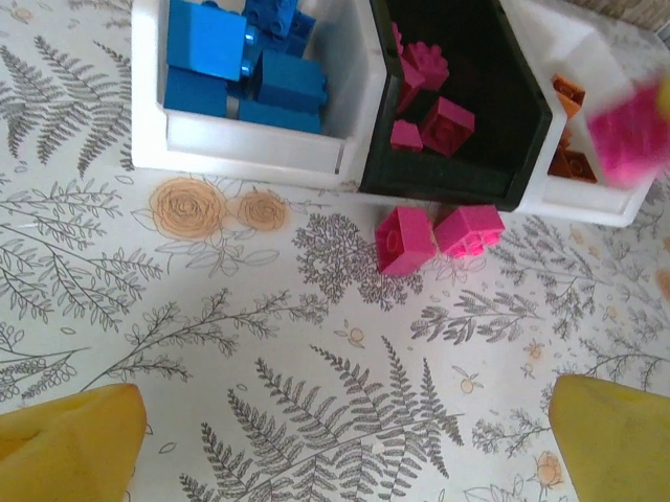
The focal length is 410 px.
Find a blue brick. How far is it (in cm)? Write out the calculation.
Pixel: (254, 112)
Opposite edges: (239, 109), (321, 125)
Apparent size = sqrt((321 - 239)**2 + (125 - 109)**2) = 84 px
Actual size ~ 4.7 cm
Distance = focal length * actual size / apparent size = 410 * 4.7 / 84 = 22.9 cm
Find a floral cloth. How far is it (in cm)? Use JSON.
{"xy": [300, 375], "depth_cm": 20.6}
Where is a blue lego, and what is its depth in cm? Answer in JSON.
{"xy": [207, 37], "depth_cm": 21.0}
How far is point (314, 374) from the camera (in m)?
0.208
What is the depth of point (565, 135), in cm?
34.6
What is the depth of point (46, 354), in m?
0.171
